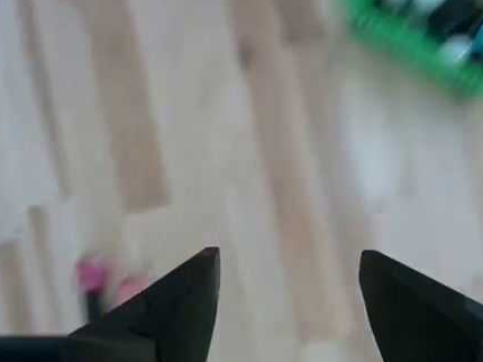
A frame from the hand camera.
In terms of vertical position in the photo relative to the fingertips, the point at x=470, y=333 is further down.
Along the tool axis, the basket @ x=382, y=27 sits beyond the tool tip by 24 cm.
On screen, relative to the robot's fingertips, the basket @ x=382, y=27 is higher.
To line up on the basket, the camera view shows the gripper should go up.
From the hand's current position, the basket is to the right.
